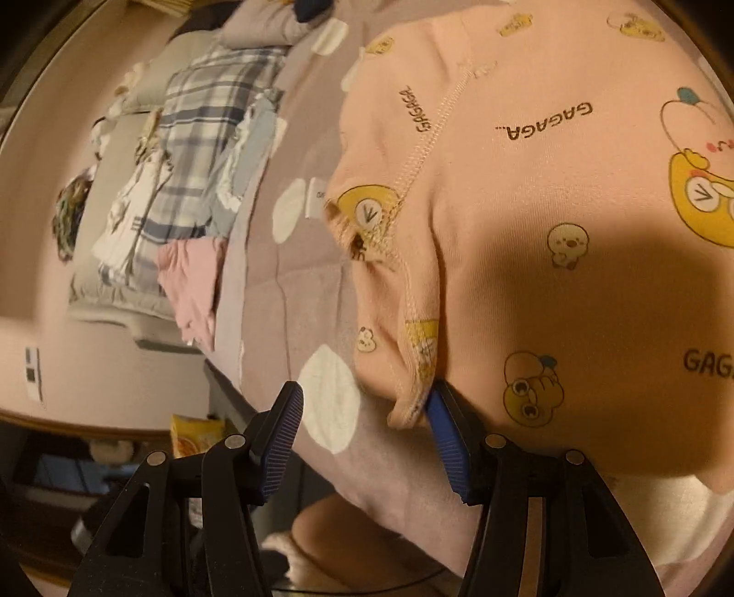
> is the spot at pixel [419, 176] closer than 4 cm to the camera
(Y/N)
N
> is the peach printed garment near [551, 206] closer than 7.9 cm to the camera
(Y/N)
Y
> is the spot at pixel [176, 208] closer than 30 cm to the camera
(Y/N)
N
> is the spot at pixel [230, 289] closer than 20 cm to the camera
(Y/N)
N
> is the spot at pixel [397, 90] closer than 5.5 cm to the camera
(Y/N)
N
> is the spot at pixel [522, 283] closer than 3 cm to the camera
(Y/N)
N
